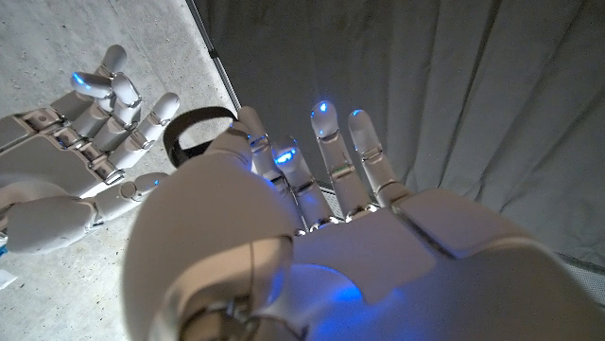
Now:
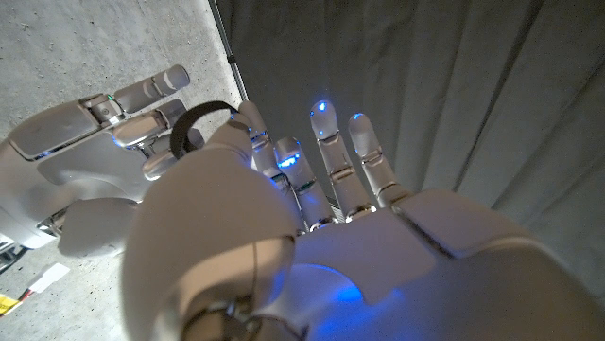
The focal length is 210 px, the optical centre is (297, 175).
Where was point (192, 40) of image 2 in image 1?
[171, 37]
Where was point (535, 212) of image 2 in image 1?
[525, 169]
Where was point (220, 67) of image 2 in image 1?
[203, 63]
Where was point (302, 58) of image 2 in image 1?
[284, 43]
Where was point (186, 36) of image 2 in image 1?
[164, 33]
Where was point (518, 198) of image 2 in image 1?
[508, 158]
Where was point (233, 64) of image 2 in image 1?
[215, 59]
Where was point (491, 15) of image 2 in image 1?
out of view
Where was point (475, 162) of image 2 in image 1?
[464, 127]
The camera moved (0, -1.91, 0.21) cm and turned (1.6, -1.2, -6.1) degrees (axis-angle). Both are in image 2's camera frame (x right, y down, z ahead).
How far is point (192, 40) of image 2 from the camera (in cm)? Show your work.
Same point in image 1: (171, 37)
Lens distortion: small, but non-square pixels can throw off triangulation
Depth ≈ 66.4 cm
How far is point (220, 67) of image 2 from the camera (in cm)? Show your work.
Same point in image 1: (203, 63)
Lens distortion: small, but non-square pixels can throw off triangulation
Depth ≈ 77.1 cm
